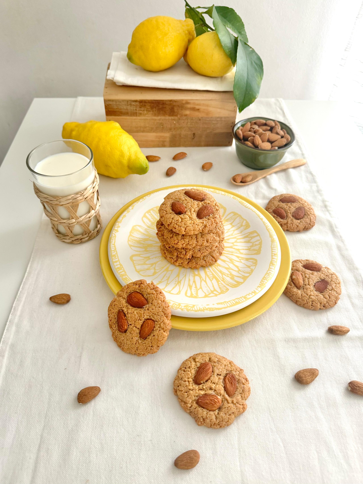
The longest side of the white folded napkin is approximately 18 cm.
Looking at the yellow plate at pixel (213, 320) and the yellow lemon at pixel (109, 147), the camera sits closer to the yellow plate.
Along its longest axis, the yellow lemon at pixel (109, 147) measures 13 cm.
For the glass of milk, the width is 7 cm.
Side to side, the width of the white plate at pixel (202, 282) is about 19 cm.
